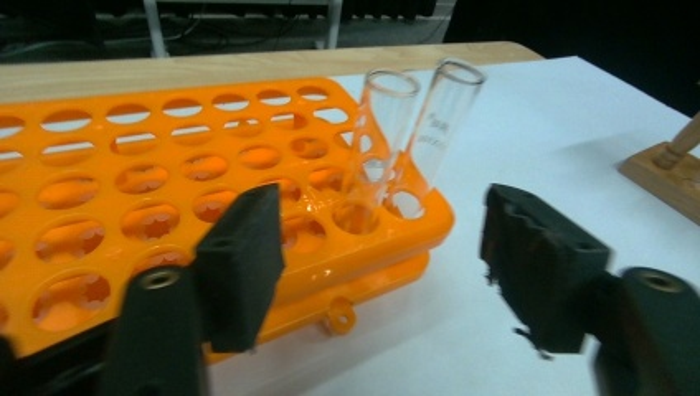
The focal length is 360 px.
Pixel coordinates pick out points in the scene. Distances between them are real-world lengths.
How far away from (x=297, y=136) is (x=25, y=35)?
75.71 inches

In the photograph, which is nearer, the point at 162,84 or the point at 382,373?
the point at 382,373

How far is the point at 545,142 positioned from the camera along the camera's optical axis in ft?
0.982

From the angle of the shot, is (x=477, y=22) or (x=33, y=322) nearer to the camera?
(x=33, y=322)

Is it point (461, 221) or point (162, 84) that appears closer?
point (461, 221)

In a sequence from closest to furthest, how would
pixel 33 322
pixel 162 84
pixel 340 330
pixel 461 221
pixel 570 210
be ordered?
1. pixel 33 322
2. pixel 340 330
3. pixel 461 221
4. pixel 570 210
5. pixel 162 84

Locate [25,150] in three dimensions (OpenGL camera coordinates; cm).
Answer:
(-12.2, 1.8, -13.4)

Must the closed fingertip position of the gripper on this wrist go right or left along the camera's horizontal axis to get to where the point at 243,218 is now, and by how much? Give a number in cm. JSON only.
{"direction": "left", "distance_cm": 3.3}

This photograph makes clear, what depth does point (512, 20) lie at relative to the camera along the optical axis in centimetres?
117.8

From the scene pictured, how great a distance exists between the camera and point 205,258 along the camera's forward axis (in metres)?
0.068

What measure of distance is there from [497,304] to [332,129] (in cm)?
11.9

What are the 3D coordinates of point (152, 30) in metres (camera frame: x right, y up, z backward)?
(-0.741, 0.633, -1.336)

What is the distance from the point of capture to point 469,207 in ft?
0.741

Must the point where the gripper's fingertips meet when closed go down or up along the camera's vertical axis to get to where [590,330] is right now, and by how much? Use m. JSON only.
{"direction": "down", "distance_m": 0.018}

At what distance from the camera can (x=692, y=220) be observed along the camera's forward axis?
0.255 m

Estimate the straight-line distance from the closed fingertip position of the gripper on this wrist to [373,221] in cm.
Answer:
2.5

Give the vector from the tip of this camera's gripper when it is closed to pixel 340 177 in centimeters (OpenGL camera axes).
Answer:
(-1.3, 1.7, -4.1)

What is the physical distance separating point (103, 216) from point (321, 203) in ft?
0.243

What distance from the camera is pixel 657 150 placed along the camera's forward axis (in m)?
0.289

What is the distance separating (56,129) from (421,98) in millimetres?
257

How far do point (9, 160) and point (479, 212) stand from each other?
0.227 meters

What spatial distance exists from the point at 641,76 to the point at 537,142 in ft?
2.667

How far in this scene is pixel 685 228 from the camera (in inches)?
9.78

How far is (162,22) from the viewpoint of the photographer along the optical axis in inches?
66.81

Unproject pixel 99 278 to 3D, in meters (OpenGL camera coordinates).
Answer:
(-0.074, -0.024, -0.106)

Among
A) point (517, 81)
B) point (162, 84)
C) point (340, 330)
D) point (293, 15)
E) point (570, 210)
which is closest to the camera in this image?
point (340, 330)

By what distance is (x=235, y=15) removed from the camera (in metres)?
1.907
